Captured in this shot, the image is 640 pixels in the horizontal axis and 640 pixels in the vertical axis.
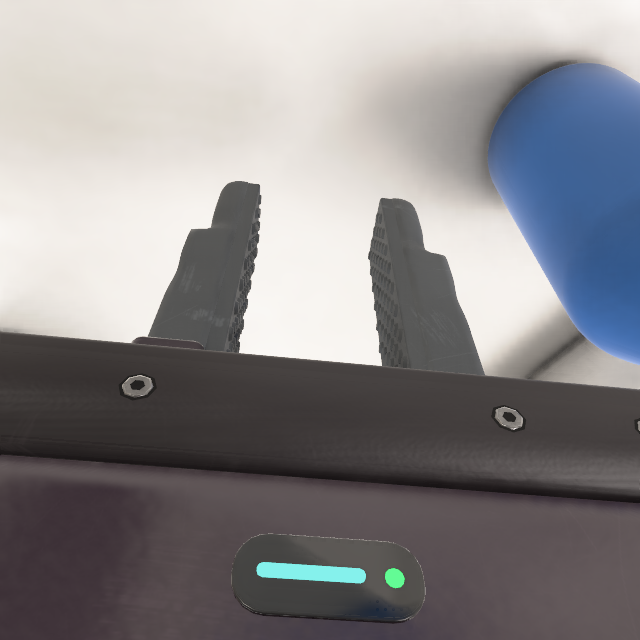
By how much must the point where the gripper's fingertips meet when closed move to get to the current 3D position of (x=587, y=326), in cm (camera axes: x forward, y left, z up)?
(-1.1, -7.6, -3.1)

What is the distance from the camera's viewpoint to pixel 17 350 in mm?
74

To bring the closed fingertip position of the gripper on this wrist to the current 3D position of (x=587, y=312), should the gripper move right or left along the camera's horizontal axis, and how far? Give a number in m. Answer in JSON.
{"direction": "right", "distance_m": 0.074}

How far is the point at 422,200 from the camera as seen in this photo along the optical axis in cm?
24.3

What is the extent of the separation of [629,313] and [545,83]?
107 millimetres

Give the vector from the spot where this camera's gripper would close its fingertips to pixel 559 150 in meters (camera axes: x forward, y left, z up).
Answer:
(0.007, -0.076, 0.023)

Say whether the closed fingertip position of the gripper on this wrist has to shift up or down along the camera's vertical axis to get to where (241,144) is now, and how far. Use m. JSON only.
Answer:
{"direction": "up", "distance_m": 0.044}

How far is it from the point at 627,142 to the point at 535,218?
3.3cm

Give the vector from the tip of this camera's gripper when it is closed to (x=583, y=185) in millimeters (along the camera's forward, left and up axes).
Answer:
(-10, -74, 8)

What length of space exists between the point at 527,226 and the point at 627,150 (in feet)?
0.131

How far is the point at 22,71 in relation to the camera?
0.211 m

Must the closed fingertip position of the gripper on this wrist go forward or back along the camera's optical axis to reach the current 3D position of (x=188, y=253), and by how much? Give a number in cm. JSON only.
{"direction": "back", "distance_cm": 4.1}

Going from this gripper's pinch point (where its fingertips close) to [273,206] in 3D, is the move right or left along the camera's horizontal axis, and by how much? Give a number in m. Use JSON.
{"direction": "left", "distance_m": 0.020}

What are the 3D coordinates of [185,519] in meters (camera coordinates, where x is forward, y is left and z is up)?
(0.057, 0.014, -0.021)

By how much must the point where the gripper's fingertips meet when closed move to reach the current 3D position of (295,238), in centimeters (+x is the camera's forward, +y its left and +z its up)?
(9.4, 1.1, 0.9)

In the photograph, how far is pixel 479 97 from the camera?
0.215 metres

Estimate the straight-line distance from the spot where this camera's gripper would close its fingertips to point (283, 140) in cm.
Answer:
8.1

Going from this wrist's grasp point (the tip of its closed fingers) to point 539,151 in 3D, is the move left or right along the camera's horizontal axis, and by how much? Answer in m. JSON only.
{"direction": "right", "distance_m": 0.073}

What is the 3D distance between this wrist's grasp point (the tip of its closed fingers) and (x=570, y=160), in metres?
0.078

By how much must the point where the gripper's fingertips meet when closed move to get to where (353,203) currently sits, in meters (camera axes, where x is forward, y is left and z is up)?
(0.083, -0.016, 0.023)
